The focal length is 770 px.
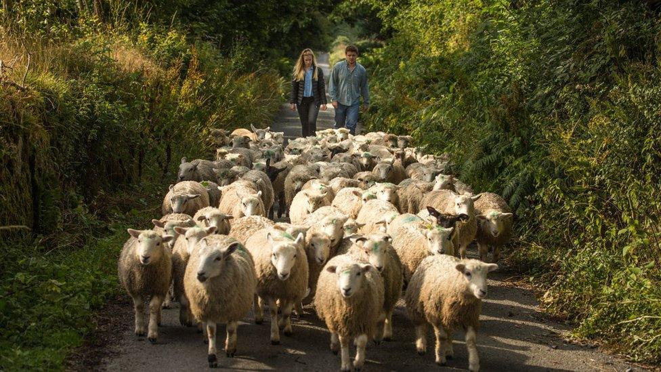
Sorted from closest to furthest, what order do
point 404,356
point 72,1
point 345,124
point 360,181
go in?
point 404,356 → point 360,181 → point 72,1 → point 345,124

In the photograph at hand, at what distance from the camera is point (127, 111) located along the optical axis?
40.5ft

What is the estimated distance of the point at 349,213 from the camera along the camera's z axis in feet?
36.7

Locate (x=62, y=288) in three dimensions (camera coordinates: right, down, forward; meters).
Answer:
(-2.87, 1.10, 8.21)

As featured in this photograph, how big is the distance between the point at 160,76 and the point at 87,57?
236cm

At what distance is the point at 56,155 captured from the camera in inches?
414

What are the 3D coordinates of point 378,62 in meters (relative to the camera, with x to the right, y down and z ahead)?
(2.14, -5.57, 34.41)

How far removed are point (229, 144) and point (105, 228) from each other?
6898mm

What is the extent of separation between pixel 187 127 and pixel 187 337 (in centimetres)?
896

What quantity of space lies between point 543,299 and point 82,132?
686 cm

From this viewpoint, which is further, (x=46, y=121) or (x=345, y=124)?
(x=345, y=124)

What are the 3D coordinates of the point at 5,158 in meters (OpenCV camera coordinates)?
(-3.85, -0.32, 9.06)

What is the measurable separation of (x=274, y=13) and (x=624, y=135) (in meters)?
22.9

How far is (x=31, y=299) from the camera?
7.84 meters

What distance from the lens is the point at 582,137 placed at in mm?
10336

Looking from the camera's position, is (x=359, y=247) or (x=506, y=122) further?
(x=506, y=122)

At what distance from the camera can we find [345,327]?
7.11 m

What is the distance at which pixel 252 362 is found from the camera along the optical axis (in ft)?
23.5

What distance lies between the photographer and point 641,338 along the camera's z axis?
7.28m

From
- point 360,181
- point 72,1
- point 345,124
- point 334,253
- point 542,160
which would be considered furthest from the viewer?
point 345,124

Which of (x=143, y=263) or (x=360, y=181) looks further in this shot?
(x=360, y=181)

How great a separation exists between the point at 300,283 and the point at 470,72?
1081cm

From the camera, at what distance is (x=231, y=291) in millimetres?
7277
